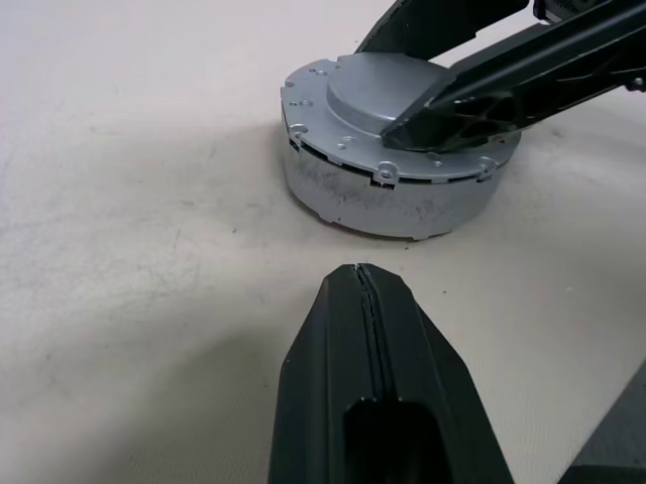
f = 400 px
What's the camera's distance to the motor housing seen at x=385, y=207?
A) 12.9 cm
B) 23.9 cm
A)
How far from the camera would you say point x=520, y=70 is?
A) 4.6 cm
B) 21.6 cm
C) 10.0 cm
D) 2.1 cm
C)
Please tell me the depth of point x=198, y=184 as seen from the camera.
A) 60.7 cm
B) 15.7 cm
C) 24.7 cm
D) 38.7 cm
B)
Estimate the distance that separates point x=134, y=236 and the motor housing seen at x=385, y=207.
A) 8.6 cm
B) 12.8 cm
A)
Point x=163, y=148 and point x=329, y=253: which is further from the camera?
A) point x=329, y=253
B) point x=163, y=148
B)
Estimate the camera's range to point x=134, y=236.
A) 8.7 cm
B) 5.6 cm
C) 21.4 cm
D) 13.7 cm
D)
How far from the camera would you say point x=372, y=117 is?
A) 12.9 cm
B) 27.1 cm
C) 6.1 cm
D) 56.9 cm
A)
